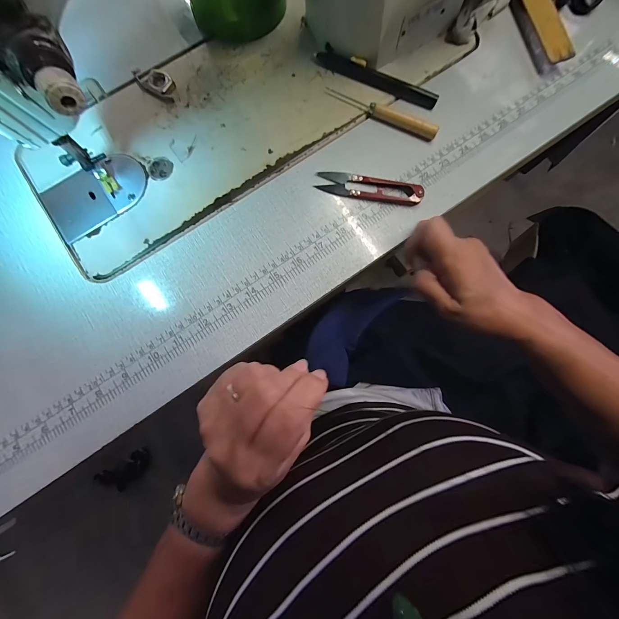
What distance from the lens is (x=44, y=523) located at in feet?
3.14

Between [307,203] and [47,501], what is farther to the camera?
[47,501]

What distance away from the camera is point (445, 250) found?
21.9cm

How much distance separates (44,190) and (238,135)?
19.6cm

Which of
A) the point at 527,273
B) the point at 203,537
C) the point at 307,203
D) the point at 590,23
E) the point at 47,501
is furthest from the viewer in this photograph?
the point at 47,501

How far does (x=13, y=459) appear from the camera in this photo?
0.24 meters

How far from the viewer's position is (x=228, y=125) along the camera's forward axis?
28.9cm

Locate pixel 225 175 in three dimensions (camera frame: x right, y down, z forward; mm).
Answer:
(-82, -132, 280)

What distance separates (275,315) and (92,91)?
0.31 metres

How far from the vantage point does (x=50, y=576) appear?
1013 mm

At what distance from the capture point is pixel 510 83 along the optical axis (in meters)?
0.31

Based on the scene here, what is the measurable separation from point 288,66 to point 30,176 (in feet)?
0.93

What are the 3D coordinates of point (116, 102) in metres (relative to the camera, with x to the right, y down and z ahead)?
(-0.202, -0.216, 0.296)

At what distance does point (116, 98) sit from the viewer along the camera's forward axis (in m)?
0.30

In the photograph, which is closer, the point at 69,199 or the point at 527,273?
the point at 69,199

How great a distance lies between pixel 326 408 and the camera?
0.40m

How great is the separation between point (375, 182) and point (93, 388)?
318mm

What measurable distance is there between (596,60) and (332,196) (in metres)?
0.32

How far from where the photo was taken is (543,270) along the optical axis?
644mm

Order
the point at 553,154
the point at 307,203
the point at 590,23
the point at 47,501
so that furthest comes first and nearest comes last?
the point at 47,501
the point at 553,154
the point at 590,23
the point at 307,203

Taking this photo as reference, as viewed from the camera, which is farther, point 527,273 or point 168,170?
point 527,273

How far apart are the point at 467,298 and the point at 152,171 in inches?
12.39

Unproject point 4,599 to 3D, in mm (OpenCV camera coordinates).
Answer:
(-1007, 958, 937)
